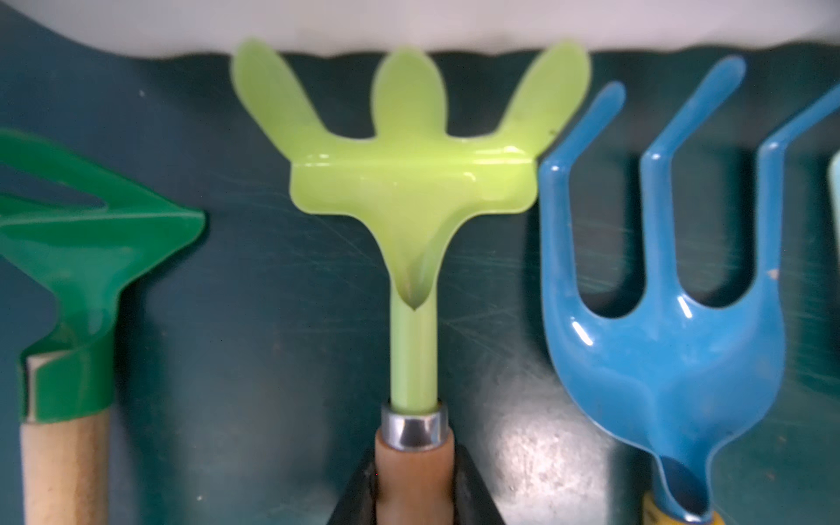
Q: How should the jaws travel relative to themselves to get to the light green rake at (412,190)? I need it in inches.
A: left 0.0 inches / up 2.7 inches / forward 1.0 inches
